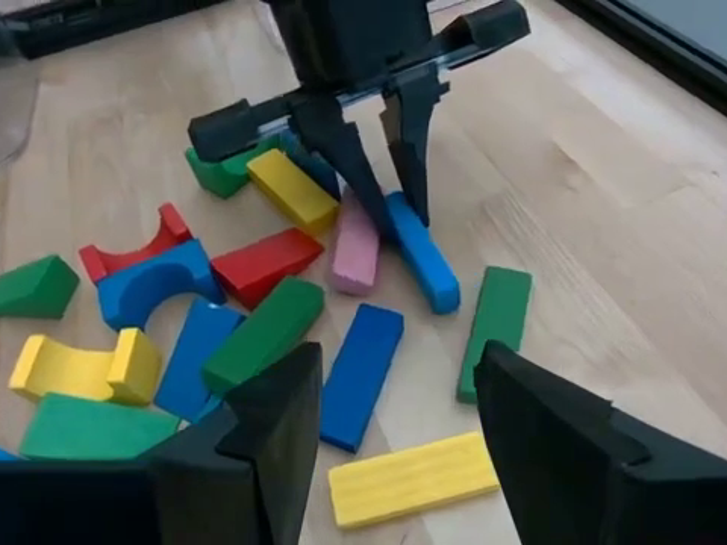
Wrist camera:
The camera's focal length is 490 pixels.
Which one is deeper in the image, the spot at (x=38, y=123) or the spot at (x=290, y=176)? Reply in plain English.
That would be the spot at (x=38, y=123).
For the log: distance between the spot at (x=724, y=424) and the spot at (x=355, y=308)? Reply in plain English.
approx 7.2 inches
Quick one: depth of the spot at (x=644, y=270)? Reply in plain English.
Roughly 10.6 inches from the viewpoint.
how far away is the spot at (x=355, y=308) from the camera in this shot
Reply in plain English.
Depth: 10.8 inches.
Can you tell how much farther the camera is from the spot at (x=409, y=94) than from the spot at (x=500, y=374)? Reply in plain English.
Just about 6.3 inches.
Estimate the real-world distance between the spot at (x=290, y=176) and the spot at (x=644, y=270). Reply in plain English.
~8.5 inches
